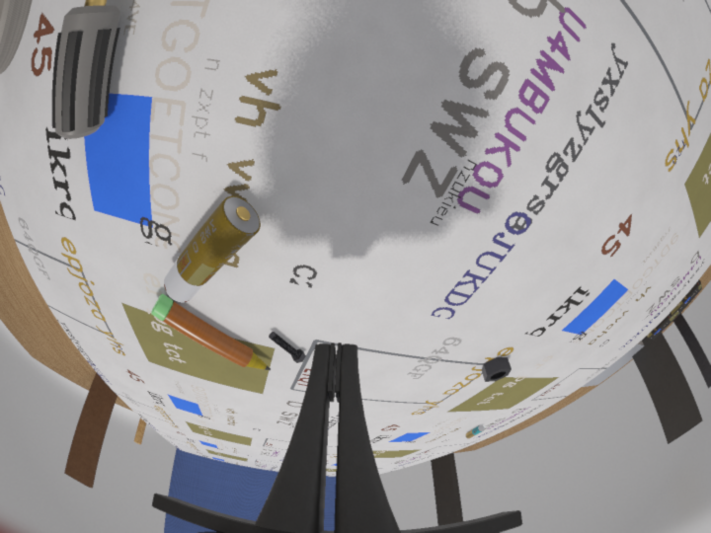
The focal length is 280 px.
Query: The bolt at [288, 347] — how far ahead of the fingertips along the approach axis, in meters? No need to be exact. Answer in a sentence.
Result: Projected onto the approach axis, the distance from the fingertips to the bolt at [288, 347] comes to 0.04m.
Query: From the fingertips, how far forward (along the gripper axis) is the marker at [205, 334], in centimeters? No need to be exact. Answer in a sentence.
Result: Projected onto the approach axis, the distance from the fingertips to the marker at [205, 334] comes to 3cm.
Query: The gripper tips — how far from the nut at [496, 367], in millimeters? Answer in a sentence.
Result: Measured at the fingertips, my distance to the nut at [496, 367] is 184mm.
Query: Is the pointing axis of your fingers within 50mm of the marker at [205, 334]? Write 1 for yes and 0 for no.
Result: 0
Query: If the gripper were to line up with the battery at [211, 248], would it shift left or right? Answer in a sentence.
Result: To line up with the battery at [211, 248], the gripper must shift left.
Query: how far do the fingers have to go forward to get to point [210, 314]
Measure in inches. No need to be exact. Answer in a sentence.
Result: Projected onto the approach axis, the distance from the fingertips to point [210, 314] comes to 2in.
